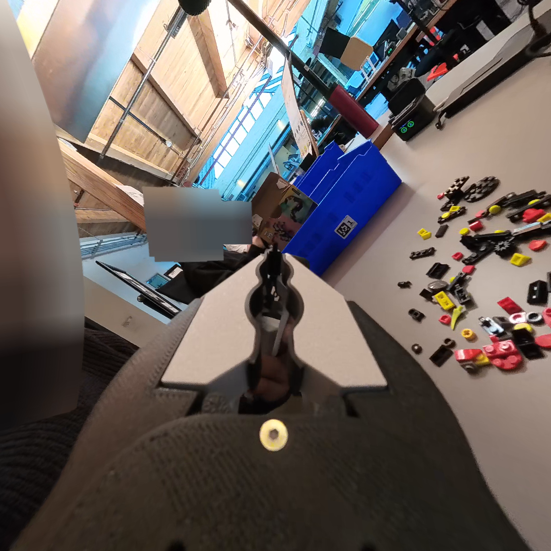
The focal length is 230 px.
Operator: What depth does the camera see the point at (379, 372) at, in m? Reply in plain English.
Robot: Relative to the camera, the point at (379, 372) sits at a depth of 0.067 m.
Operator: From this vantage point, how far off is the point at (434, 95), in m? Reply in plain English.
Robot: The camera sees the point at (434, 95) at a depth of 0.597 m.
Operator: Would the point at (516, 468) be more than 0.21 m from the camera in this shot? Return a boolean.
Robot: False
